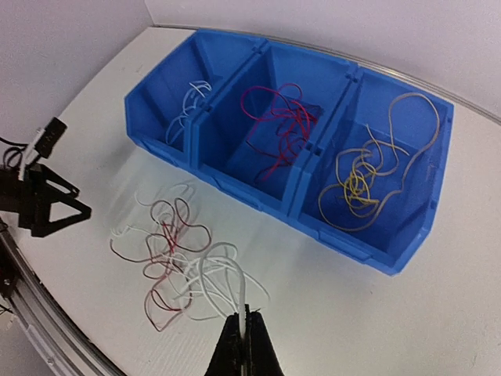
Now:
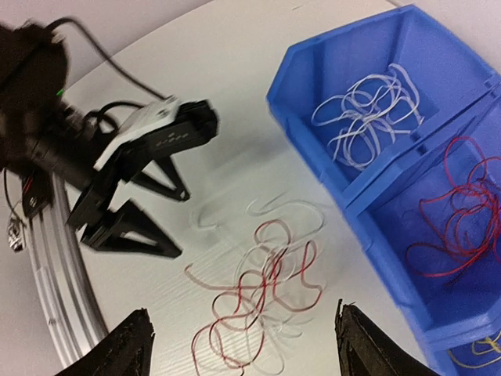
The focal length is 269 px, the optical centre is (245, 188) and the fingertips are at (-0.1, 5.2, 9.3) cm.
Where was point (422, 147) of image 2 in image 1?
[210, 108]
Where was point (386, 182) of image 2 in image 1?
[196, 136]
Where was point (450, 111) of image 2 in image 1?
[226, 78]
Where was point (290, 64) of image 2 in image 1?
[129, 108]
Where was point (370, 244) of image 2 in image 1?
[217, 182]
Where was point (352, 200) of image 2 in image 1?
[189, 160]
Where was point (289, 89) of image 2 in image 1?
[138, 123]
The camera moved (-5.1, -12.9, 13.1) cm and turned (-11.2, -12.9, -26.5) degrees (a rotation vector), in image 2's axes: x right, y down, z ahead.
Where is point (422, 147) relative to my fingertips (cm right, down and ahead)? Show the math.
Match in image 1: (210, 108)
Lens distortion: too large to triangulate
Depth by eye ~ 18.2 cm
Right of the camera ~ 14.2 cm
Down from the camera ~ -3.3 cm
From the fingertips = (right, down, depth) - fingertips = (14.2, -3.3, 18.2) - (-0.1, 5.2, 9.3) = (14.3, -8.5, 8.9) cm
If I closed now, would that point be between the fingertips? no
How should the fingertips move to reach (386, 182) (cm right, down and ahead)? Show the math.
Match in image 1: (196, 136)
Lens distortion: significant, but it mostly cancels in the depth
Corrected for the turn = (196, 136) rotated by (11.2, 12.9, 26.5) degrees = (296, 77)
Disparity in y = 77 - 182 = -105 px
Pixels from centre = 77 - 188 = -111 px
Depth = (focal length * move down - pixels from centre * move ahead) / disparity = (269 * (-12.9) - (-111) * 13.1) / (-105) = (-3470.1 - (-1454.1)) / (-105) = -2016 / (-105) = 19.2 cm
Right of the camera ~ 11.1 cm
Down from the camera ~ -0.5 cm
From the fingertips = (right, down, depth) - fingertips = (11.1, -0.5, 19.2) - (-0.1, 5.2, 9.3) = (11.2, -5.7, 9.9) cm
If I closed now, would that point be between the fingertips? no
